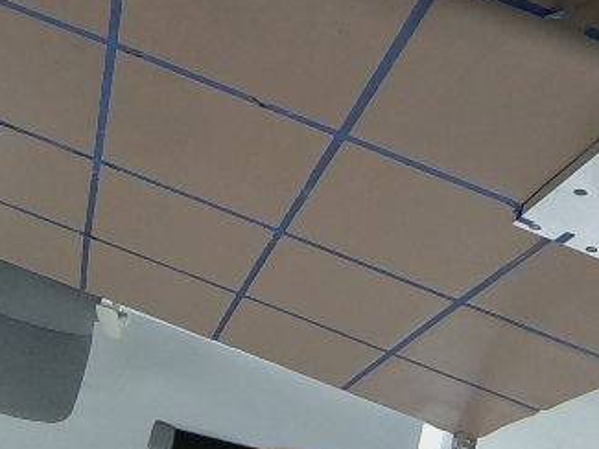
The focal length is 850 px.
<question>What's the as-the-crow-flies distance from the spot at pixel (293,45) to the spot at pixel (349,379), in centimetres? Just the number.</question>
<answer>84</answer>
<question>What is the distance between the camera and the spot at pixel (124,241), in centimetres? Just the number.</question>
<answer>122</answer>
<question>Depth to the spot at pixel (293,45), please. (in centimetres) Just the number.</question>
<answer>74</answer>
<question>How far is it from the spot at pixel (177,234) over to the spot at pixel (316,238), in centimetres? Just the number.</question>
<answer>22</answer>
<question>What is the direct line distance between the spot at pixel (124,241) and the spot at pixel (343,308), in centimetres? Just the number.</question>
<answer>33</answer>
<question>Can you tell if the spot at pixel (349,379) is closer to the camera than the spot at pixel (343,308)? Yes or no?</question>
<answer>no</answer>
